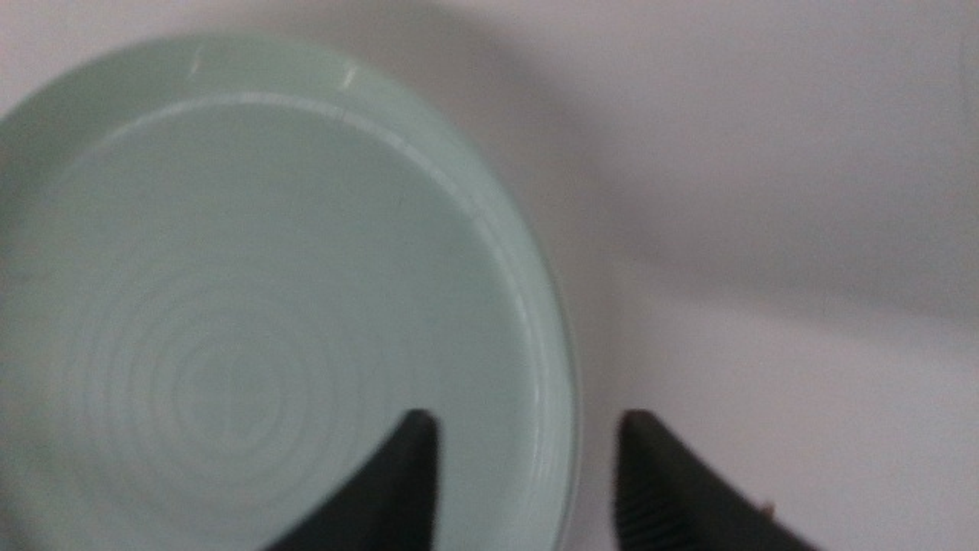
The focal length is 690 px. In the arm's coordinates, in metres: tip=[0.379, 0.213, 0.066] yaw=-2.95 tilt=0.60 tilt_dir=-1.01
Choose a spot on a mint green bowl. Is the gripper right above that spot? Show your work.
Mint green bowl: pixel (277, 283)
Going straight down, the gripper lands at: (559, 454)
Error right in the picture ≈ -0.071 m
Error up in the picture ≈ 0.042 m
Picture right, in the arm's axes = (cos(yaw), sin(yaw)) = (cos(-2.95), sin(-2.95)) = (-0.982, -0.190)
Picture up, in the arm's axes = (-sin(yaw), cos(yaw)) = (0.190, -0.982)
Move = error right · picture right + error up · picture up = -0.071 · (-0.982, -0.190) + 0.042 · (0.190, -0.982) = (0.078, -0.028) m
New position = tip + move = (0.379, 0.213) + (0.078, -0.028) = (0.457, 0.185) m
Length of the move = √(0.078² + (-0.028)²) = 0.083 m
Lined up (within 0.02 m)? 0.083 ≥ 0.02, so no
